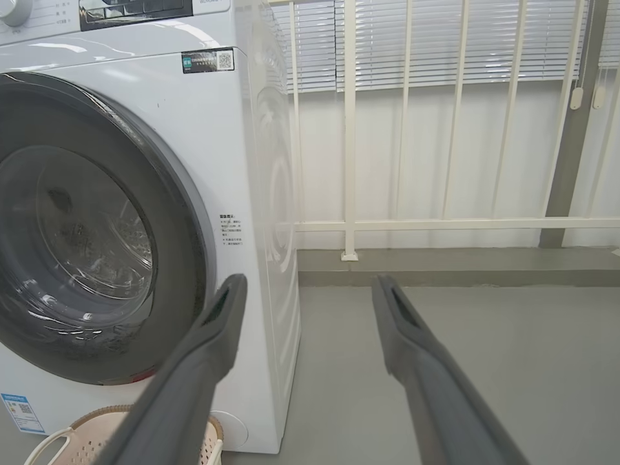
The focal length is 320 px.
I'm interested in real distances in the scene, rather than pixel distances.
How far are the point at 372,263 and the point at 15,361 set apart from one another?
126.5 centimetres

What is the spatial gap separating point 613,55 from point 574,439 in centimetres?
142.1

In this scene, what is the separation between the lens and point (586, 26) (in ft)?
4.078

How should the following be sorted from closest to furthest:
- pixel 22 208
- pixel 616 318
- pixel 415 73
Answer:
1. pixel 22 208
2. pixel 616 318
3. pixel 415 73

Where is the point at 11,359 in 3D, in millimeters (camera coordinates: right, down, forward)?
(-614, 259, 589)

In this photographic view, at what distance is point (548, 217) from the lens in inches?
57.13

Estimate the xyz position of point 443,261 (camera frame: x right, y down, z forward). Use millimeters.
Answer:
(608, 136, 1467)

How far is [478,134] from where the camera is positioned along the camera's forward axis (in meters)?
1.451

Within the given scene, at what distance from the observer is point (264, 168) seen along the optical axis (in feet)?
1.801

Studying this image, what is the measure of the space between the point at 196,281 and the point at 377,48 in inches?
51.02

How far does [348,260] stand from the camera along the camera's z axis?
1.497 meters

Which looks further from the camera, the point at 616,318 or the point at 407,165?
the point at 407,165

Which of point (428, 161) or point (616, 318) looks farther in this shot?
point (428, 161)

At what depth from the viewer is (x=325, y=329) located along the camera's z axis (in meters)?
1.092

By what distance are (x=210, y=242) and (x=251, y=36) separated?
0.310 m

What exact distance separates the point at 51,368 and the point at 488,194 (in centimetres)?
168.0

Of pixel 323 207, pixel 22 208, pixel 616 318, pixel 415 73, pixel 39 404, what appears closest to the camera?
pixel 22 208

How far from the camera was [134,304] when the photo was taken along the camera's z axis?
542 mm

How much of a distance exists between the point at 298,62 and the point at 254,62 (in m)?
1.052

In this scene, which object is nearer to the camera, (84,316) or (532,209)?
(84,316)

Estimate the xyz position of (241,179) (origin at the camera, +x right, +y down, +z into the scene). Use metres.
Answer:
(-0.100, -0.075, 0.457)

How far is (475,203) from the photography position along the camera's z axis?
60.08 inches

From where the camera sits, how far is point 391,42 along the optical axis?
1342 mm
